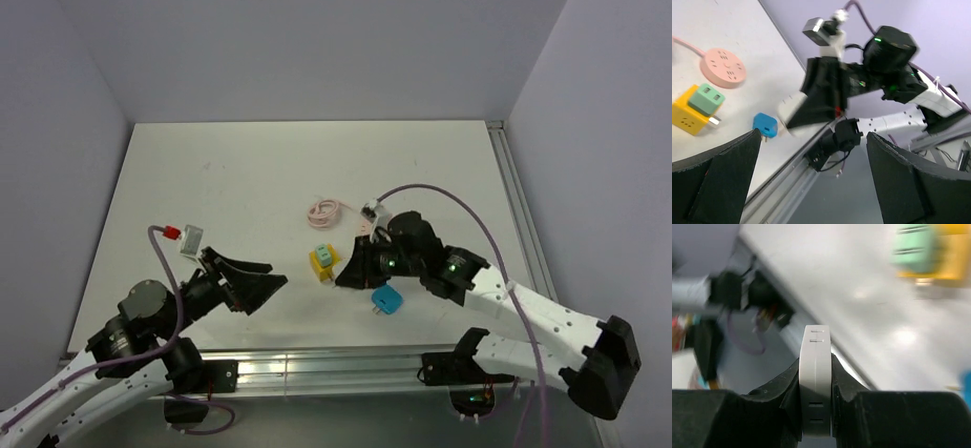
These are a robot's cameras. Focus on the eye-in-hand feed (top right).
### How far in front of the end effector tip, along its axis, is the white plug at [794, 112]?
9.8cm

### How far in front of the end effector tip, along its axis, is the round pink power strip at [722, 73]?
25.8cm

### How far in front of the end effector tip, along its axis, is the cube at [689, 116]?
10.6cm

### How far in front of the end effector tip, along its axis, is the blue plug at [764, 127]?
18.4cm

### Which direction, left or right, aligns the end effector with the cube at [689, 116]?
left

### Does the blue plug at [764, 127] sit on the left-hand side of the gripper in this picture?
yes

